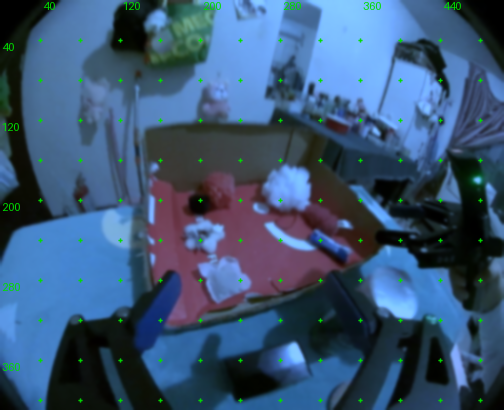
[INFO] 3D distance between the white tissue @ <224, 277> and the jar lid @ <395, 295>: 19.2 cm
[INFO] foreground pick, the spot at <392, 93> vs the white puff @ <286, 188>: the white puff @ <286, 188>
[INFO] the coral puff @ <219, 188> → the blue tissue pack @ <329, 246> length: 20.6 cm
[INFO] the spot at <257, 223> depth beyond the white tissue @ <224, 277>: 9.8 cm
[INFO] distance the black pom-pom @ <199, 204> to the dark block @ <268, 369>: 25.5 cm
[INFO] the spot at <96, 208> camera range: 113.6 cm
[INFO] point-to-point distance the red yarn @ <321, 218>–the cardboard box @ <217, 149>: 22.6 cm
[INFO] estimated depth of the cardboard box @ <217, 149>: 33.1 cm
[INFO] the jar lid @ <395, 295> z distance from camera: 11.7 cm
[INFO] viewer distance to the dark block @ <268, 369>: 11.8 cm
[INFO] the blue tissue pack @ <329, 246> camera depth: 30.1 cm
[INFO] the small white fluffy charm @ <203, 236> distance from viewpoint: 27.2 cm
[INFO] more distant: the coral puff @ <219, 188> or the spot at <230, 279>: the coral puff @ <219, 188>
